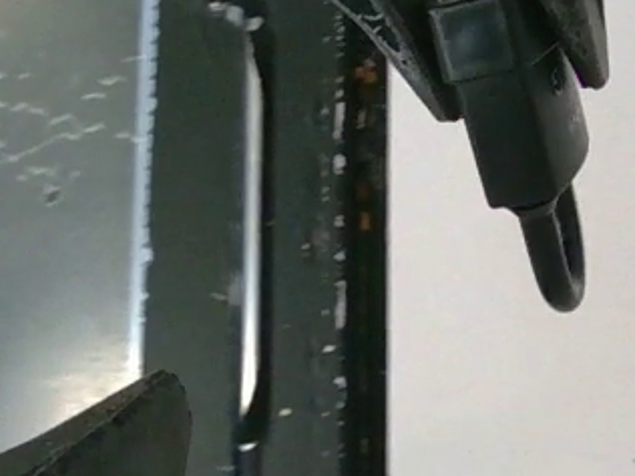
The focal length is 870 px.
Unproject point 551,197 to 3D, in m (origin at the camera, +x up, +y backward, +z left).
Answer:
(0.009, -0.189, -0.052)

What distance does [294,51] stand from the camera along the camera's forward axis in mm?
478

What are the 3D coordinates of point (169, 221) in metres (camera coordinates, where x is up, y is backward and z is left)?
(0.008, -0.489, 0.079)

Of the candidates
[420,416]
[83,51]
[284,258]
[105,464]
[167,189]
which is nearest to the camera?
[105,464]

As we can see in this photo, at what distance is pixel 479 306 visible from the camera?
1.315 feet

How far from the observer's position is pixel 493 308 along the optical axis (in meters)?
0.40

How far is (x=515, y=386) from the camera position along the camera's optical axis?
385 mm

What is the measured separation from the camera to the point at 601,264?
1.237 feet

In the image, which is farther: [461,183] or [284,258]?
[284,258]

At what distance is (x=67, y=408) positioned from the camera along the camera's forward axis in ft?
1.63

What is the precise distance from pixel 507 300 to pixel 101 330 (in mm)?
231

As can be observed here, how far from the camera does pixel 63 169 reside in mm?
535

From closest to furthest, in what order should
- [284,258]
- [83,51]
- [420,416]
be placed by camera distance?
[420,416]
[284,258]
[83,51]

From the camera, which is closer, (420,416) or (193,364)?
(420,416)

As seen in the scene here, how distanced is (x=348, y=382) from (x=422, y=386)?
0.129 feet

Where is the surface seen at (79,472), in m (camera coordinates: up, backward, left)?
(-0.028, -0.107, 0.028)

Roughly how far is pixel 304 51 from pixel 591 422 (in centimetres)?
24.6

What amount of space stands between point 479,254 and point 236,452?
158 millimetres

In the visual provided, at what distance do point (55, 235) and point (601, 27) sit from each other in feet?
1.33

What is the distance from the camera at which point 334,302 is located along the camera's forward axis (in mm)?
433

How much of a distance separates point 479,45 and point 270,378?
29.2 cm

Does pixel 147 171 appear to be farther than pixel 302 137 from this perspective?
Yes

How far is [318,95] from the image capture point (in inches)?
18.28
